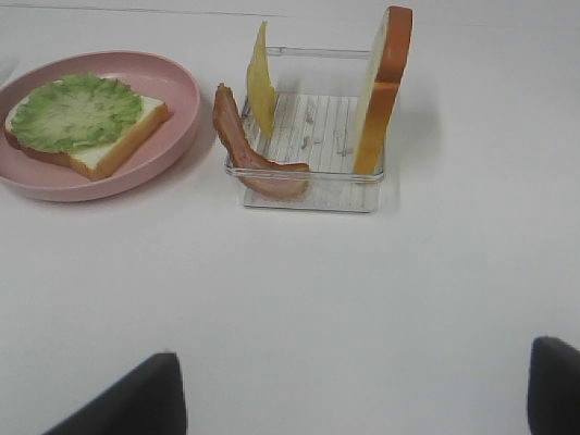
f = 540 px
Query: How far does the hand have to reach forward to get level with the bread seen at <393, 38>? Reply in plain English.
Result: The bread seen at <393, 38> lies ahead of the gripper tips, along the gripper axis, by 0.352 meters.
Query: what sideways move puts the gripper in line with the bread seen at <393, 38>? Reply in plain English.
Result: The left/right gap between the gripper fingers and the bread seen at <393, 38> measures 0.042 meters to the right.
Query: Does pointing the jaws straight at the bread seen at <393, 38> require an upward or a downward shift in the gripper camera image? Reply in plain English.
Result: As shown by the wrist cam, the gripper reaches the bread seen at <393, 38> in aim by moving up.
